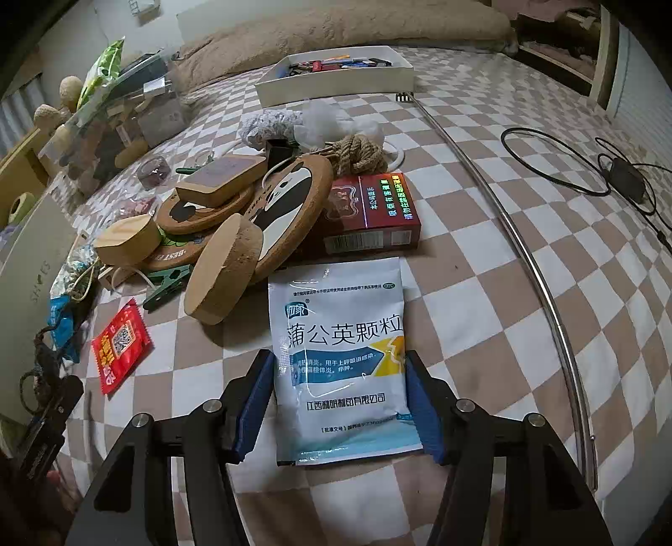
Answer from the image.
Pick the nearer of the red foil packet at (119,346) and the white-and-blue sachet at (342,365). white-and-blue sachet
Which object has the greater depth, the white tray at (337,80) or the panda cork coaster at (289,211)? white tray
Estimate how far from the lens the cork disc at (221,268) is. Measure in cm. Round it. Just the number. 12
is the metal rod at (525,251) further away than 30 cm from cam no
